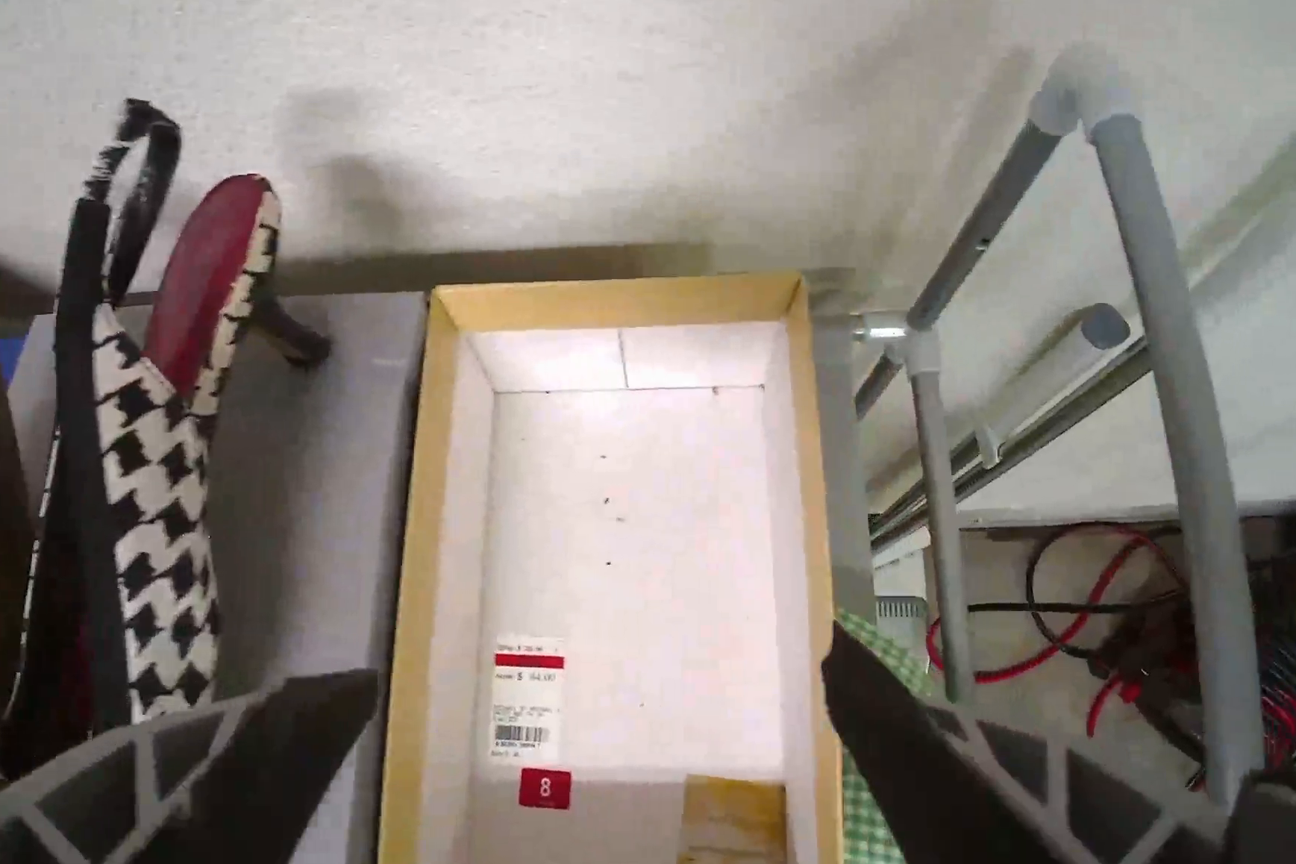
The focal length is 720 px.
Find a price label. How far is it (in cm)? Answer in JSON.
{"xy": [528, 700], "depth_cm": 32.2}
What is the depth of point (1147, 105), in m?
0.240
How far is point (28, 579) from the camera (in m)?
0.221
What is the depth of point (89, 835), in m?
0.068
